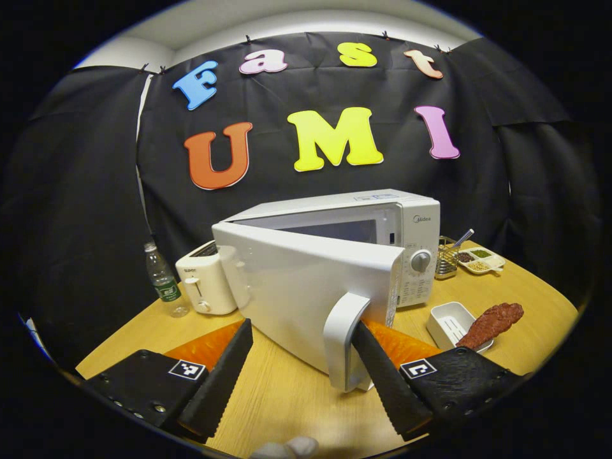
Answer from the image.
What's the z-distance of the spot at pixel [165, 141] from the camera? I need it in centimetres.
It's 65.1cm away.

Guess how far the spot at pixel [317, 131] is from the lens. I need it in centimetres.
The camera is 69.7cm from the spot at pixel [317, 131].

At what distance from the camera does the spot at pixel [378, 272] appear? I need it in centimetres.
Maybe 12.0cm.

